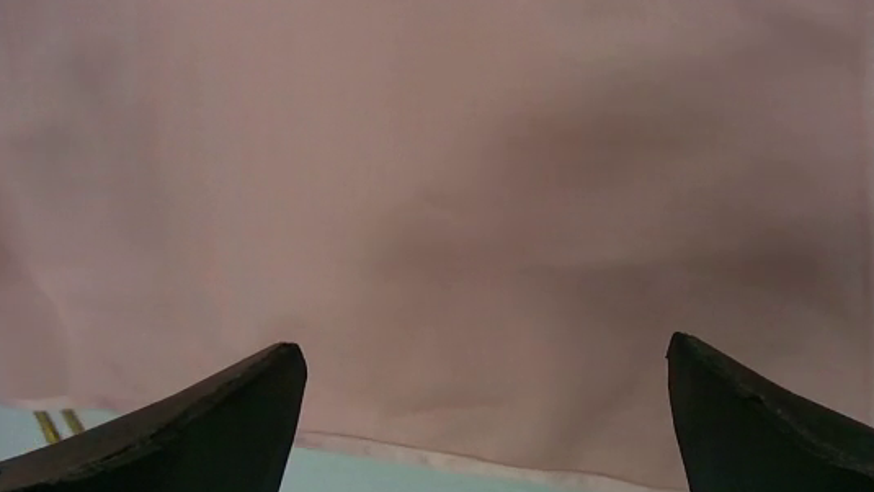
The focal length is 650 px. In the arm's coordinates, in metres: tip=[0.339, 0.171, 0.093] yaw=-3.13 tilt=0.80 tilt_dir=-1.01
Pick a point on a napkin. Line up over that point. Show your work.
Napkin: pixel (471, 118)
Where the gripper would land: (594, 286)
Offset right in the picture ≈ -0.043 m
Offset up in the picture ≈ 0.055 m
Picture right, in the arm's axes = (cos(yaw), sin(yaw)) = (cos(-3.13), sin(-3.13)) = (-1.000, -0.012)
Picture up, in the arm's axes = (-sin(yaw), cos(yaw)) = (0.012, -1.000)
Move = offset right × picture right + offset up × picture up = -0.043 × (-1.000, -0.012) + 0.055 × (0.012, -1.000) = (0.044, -0.054) m
Goal = tip + move = (0.339, 0.171) + (0.044, -0.054) = (0.383, 0.117) m
Length of the move = √(0.044² + (-0.054)²) = 0.070 m
Lined up before moving (within 0.02 m)? 0.070 ≥ 0.02, so no
